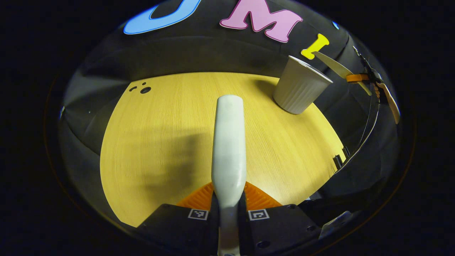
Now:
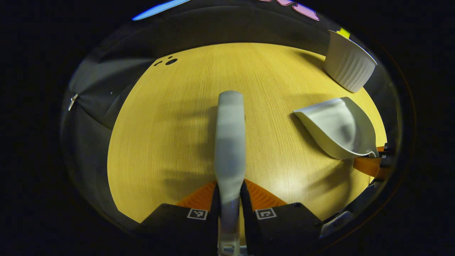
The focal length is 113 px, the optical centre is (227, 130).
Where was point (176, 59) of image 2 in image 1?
[149, 87]
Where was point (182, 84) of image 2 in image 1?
[159, 114]
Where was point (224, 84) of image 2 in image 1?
[192, 117]
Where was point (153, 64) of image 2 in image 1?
[128, 89]
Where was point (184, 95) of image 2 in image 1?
[162, 125]
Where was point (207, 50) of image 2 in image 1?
[177, 79]
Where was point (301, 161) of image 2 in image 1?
[250, 167]
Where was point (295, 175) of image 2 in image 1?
[248, 177]
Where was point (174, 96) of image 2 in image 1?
[154, 125]
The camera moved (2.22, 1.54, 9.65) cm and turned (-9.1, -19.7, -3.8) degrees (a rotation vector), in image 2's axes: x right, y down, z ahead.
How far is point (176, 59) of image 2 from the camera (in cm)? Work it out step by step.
Same point in image 1: (149, 87)
Lens distortion: too large to triangulate
Depth ≈ 34.0 cm
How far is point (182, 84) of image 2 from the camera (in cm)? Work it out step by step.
Same point in image 1: (159, 114)
Lens distortion: too large to triangulate
Depth ≈ 25.2 cm
